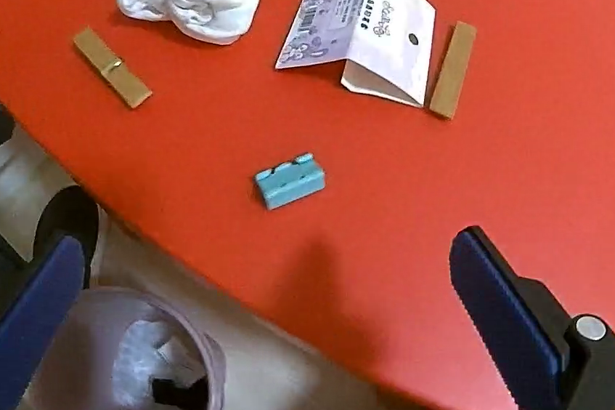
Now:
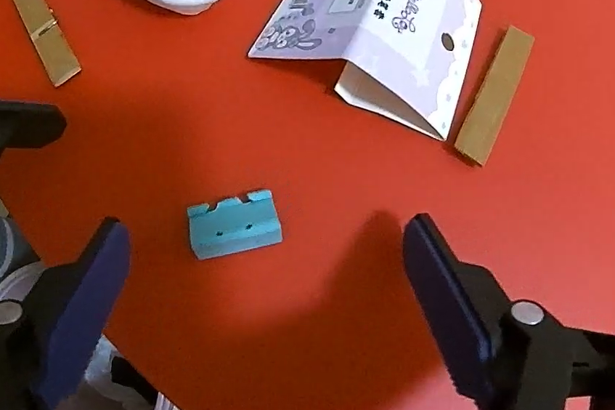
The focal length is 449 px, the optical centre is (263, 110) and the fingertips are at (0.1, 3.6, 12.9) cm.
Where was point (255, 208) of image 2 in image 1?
[302, 167]
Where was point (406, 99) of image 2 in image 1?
[391, 80]
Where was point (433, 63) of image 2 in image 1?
[405, 55]
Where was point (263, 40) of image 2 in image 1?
[284, 55]
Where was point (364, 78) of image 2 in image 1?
[361, 70]
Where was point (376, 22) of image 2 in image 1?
[363, 32]
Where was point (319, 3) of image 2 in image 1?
[320, 24]
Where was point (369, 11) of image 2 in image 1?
[357, 25]
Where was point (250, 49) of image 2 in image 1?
[276, 62]
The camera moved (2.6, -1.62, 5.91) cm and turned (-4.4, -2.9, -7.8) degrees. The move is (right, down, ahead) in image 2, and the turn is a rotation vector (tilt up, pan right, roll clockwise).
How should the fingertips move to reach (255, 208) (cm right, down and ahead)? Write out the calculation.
Match in image 1: (302, 167)
Lens distortion: small
Corrected for the turn = (302, 167) rotated by (4.4, 2.9, 7.8) degrees = (319, 139)
Shift in y = 139 - 208 = -69 px
Pixels from centre = 139 - 110 = 29 px
Depth = (focal length * move down - pixels from centre * move ahead) / shift = (449 * (-1.62) - 29 * 5.91) / (-69) = (-727.38 - 171.39) / (-69) = -898.77 / (-69) = 13.0 cm
Right of the camera = (x - centre x) * depth / focal length = (255 - 263) * 13.0 / 449 = -0.2 cm
Down from the camera = (y - centre y) * depth / focal length = (208 - 110) * 13.0 / 449 = 2.8 cm
From the fingertips = (right, down, depth) - fingertips = (-0.2, 2.8, 13.0) - (0.1, 3.6, 12.9) = (-0.3, -0.8, 0.1) cm
Would the fingertips close on that exact spot? yes
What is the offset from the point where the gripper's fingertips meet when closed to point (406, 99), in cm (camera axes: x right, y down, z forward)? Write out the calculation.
Match in image 1: (391, 80)
Lens distortion: small
Corrected for the turn = (391, 80) rotated by (4.4, 2.9, 7.8) degrees = (422, 64)
Shift in y = 64 - 99 = -35 px
Pixels from centre = 64 - 110 = -46 px
Depth = (focal length * move down - pixels from centre * move ahead) / shift = (449 * (-1.62) - (-46) * 5.91) / (-35) = (-727.38 - (-271.86)) / (-35) = -455.52 / (-35) = 13.0 cm
Right of the camera ≈ 4.3 cm
Down from the camera ≈ -0.3 cm
From the fingertips = (right, down, depth) - fingertips = (4.3, -0.3, 13.0) - (0.1, 3.6, 12.9) = (4.2, -3.9, 0.1) cm
Would the fingertips close on that exact spot? no
